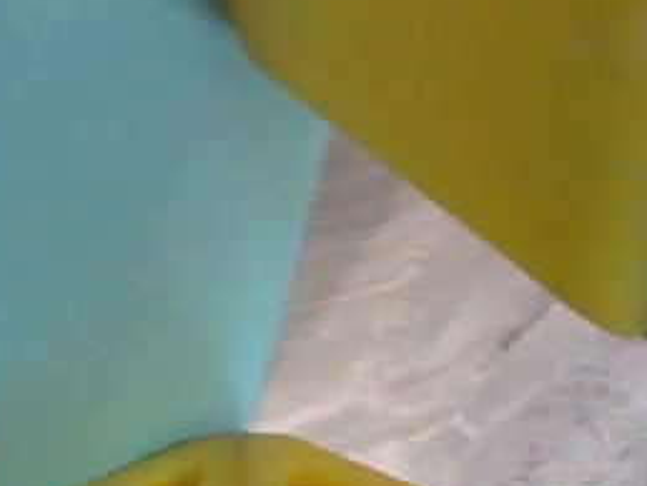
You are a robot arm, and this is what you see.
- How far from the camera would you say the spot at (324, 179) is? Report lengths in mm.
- 99 millimetres
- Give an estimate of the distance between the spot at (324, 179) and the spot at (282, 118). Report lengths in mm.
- 11 millimetres
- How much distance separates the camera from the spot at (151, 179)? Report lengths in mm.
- 81 millimetres
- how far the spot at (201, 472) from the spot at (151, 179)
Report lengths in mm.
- 25 millimetres
